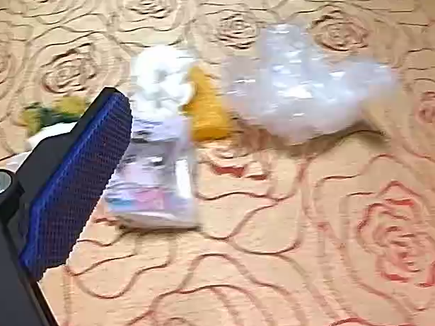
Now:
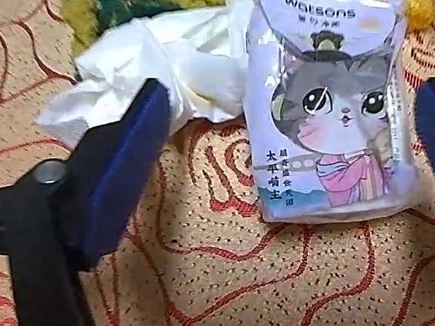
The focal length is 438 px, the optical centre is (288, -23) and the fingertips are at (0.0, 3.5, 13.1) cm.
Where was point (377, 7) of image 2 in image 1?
[173, 120]
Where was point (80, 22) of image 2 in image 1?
[31, 124]
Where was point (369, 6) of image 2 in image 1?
[169, 120]
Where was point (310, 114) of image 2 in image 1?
[127, 164]
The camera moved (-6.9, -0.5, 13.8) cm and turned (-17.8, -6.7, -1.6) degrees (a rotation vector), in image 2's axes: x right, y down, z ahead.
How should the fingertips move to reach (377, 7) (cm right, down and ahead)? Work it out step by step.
Match in image 1: (173, 120)
Lens distortion: too large to triangulate
Estimated depth ≈ 13.7 cm
Right of the camera = (x − centre x) × depth / focal length = (377 − 288) × 13.7 / 438 = 2.8 cm
Down from the camera = (y − centre y) × depth / focal length = (7 − (-23)) × 13.7 / 438 = 0.9 cm
From the fingertips = (right, down, depth) − fingertips = (2.8, 0.9, 13.7) − (0.0, 3.5, 13.1) = (2.8, -2.6, 0.6) cm
Would the fingertips close on that exact spot? no
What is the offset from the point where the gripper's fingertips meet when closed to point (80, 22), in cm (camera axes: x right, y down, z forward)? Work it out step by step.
Match in image 1: (31, 124)
Lens distortion: too large to triangulate
Estimated depth ≈ 14.6 cm
Right of the camera ≈ -7.6 cm
Down from the camera ≈ 1.6 cm
From the fingertips = (right, down, depth) − fingertips = (-7.6, 1.6, 14.6) − (0.0, 3.5, 13.1) = (-7.6, -1.9, 1.5) cm
Would the fingertips close on that exact spot? no
